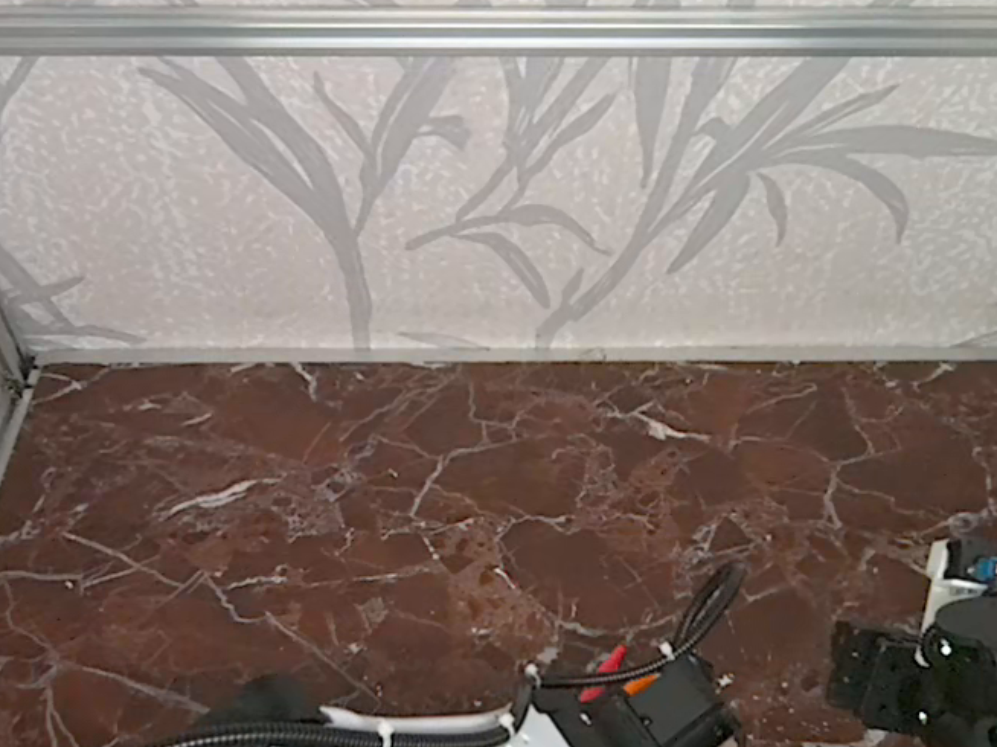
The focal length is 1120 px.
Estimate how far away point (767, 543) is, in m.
1.09
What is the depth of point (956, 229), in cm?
116.4
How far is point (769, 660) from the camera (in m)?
1.00
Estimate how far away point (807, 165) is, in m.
1.10
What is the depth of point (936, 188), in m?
1.13
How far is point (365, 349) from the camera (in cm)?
128.3
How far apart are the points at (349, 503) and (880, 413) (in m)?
0.57
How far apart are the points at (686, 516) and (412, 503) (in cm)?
27.2
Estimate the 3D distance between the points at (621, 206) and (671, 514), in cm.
31.6
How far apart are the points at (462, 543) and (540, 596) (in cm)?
9.7
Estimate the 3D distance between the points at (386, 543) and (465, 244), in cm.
32.6
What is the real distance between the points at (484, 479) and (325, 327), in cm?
27.2
